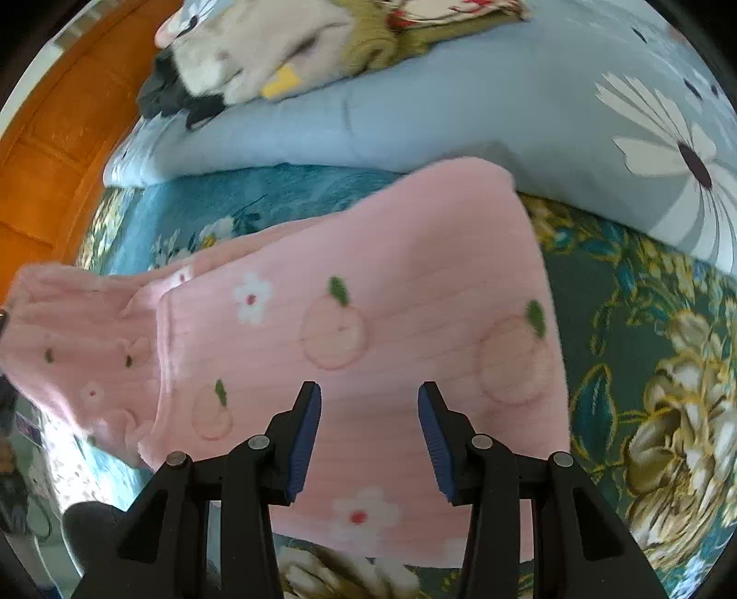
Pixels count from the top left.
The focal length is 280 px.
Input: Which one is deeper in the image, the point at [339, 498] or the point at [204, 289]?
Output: The point at [204, 289].
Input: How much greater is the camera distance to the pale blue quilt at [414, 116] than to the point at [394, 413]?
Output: 1.5 in.
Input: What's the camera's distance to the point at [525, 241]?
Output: 4.9 in.
